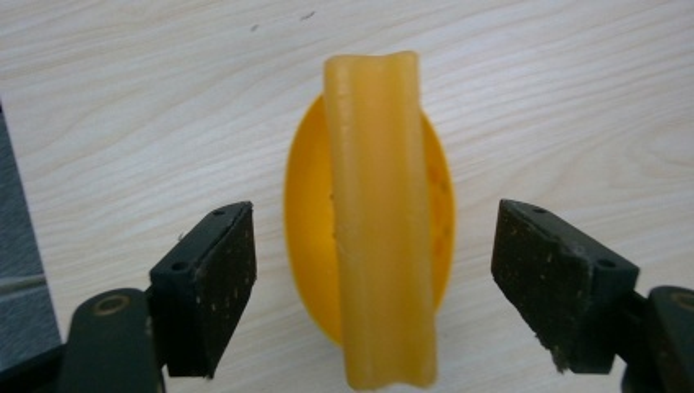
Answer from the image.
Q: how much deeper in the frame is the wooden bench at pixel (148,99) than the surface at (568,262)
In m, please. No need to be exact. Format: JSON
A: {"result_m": 0.14}
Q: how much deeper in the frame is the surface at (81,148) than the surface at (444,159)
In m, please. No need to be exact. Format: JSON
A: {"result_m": 0.05}
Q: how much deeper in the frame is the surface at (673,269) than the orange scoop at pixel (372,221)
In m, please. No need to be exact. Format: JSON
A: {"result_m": 0.10}
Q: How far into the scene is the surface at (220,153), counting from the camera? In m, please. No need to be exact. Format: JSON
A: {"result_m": 0.21}
